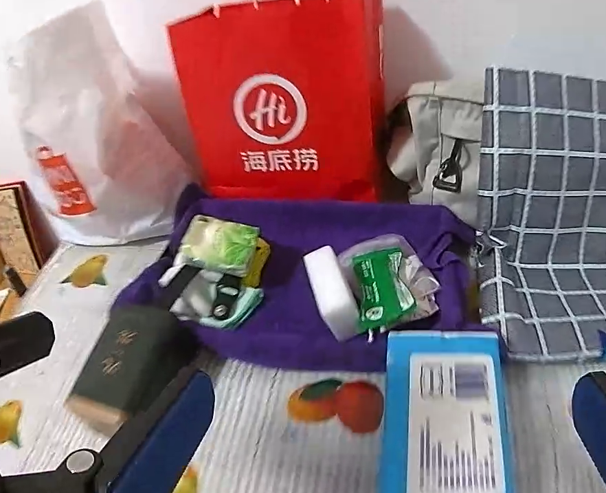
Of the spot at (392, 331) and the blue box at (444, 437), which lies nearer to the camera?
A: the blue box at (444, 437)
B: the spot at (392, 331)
A: the blue box at (444, 437)
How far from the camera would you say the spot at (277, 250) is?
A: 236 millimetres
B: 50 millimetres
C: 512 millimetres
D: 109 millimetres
C: 512 millimetres
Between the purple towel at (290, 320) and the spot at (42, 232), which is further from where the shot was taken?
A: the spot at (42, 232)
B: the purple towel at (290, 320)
A: the spot at (42, 232)
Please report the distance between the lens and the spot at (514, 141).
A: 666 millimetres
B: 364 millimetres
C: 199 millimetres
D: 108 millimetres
B: 364 millimetres
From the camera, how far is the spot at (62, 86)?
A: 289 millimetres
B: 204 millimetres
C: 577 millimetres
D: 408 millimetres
D: 408 millimetres
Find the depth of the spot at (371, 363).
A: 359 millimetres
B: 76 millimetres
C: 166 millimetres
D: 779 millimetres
A: 359 millimetres
